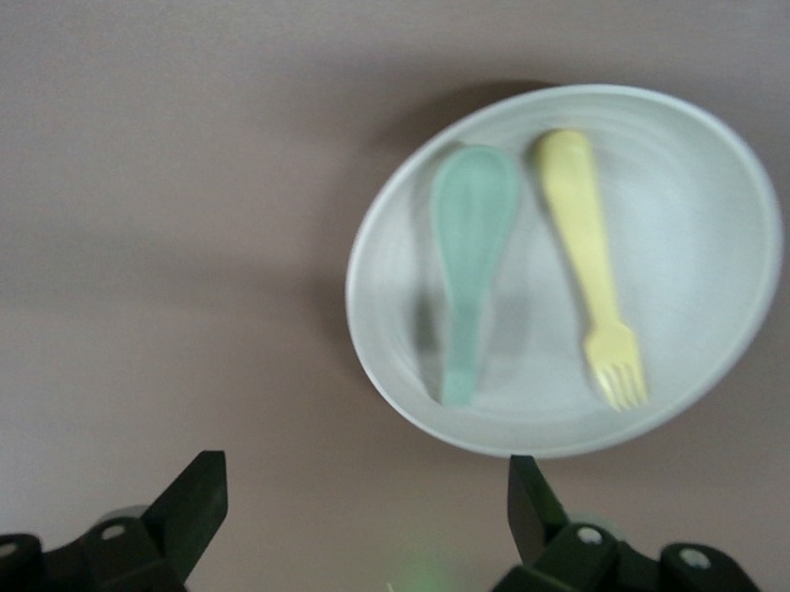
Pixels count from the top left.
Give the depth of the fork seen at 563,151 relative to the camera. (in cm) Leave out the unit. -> 21.1
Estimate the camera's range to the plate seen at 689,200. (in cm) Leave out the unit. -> 22.4
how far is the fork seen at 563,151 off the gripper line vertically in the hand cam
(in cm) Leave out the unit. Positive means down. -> -12.4
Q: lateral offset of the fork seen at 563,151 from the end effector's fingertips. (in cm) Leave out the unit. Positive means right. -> +8.3
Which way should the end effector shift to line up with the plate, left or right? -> right
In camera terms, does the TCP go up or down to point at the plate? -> up
